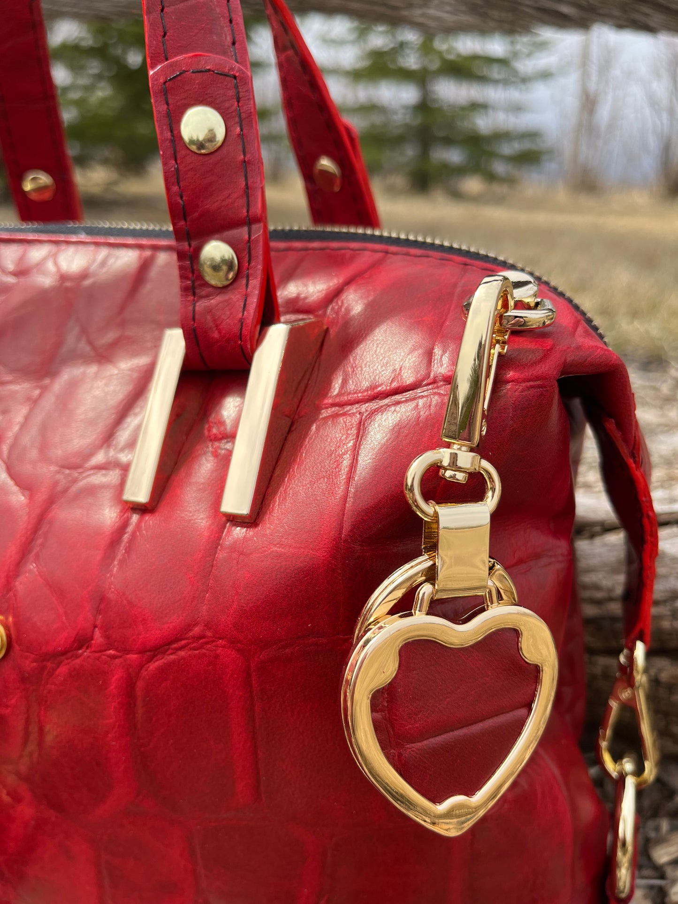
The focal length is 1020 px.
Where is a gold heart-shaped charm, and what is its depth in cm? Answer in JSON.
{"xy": [385, 667], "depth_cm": 20.6}
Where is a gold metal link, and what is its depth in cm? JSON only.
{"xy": [640, 705], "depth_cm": 26.2}
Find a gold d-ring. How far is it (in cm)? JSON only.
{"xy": [446, 464], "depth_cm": 20.7}
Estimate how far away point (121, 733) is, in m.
0.233
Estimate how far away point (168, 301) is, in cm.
26.5
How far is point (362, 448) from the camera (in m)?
0.226
